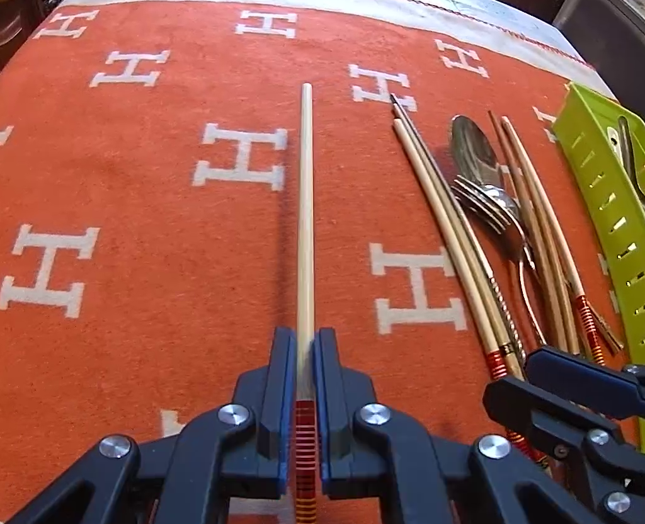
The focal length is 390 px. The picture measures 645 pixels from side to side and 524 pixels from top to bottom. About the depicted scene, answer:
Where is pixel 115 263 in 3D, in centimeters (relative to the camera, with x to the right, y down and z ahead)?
(-9.1, 0.2, 15.3)

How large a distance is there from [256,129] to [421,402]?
163mm

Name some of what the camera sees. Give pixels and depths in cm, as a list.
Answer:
- chopstick [305, 215]: 15.5 cm
- cloth [96, 189]: 16.7 cm

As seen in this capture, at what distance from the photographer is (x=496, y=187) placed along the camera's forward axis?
210 millimetres

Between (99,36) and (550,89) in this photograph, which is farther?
(550,89)

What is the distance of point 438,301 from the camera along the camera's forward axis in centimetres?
17.9

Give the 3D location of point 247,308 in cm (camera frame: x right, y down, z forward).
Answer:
(-3.1, 2.0, 15.8)

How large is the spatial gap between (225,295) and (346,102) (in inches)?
5.78

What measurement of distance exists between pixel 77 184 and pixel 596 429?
24.0 centimetres

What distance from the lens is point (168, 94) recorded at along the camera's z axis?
205 millimetres

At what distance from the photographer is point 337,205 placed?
0.631 feet

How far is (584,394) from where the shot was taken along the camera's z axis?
126 mm

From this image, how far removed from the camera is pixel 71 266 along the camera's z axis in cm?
14.7

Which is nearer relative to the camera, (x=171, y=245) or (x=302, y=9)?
(x=171, y=245)

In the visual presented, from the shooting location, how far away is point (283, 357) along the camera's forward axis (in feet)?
0.34

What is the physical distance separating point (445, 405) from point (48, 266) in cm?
18.7

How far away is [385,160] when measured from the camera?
0.702 feet

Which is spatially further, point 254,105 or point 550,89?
point 550,89
